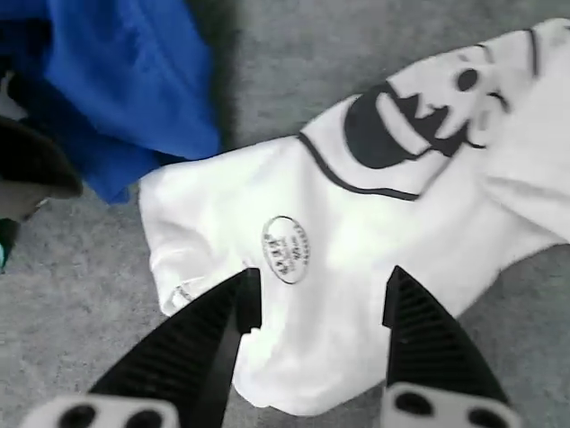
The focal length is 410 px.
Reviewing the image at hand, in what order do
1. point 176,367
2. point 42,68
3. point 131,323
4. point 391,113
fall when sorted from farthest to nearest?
1. point 131,323
2. point 391,113
3. point 42,68
4. point 176,367

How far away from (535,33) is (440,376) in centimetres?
19.2

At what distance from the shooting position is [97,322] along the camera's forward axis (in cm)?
24.1

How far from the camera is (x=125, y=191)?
0.193 meters

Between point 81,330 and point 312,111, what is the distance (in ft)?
0.606

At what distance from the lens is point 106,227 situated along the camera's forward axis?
22.7 cm

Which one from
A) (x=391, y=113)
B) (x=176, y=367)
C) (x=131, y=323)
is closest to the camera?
(x=176, y=367)

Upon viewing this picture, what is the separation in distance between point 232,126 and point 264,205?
0.048 m

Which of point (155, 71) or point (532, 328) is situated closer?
point (155, 71)

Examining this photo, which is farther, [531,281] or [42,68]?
[531,281]

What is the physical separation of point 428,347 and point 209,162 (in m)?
0.142

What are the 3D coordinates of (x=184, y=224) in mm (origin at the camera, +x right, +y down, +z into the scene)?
(-52, 5, 210)

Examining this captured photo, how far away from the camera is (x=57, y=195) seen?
5.98 inches

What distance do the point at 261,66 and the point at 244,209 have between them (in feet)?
0.243

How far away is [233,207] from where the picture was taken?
0.672 feet

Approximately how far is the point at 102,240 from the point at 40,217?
3.5 cm

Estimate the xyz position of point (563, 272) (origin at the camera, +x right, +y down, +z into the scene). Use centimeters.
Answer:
(16.1, 3.4, 24.1)

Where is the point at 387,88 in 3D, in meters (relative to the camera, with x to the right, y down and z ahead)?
(0.050, -0.061, 0.199)

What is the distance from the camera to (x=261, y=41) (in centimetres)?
20.7

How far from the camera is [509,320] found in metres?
0.248

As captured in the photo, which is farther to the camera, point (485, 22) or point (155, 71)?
point (485, 22)

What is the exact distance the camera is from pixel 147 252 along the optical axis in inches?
9.09

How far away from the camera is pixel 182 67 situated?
17.7 centimetres
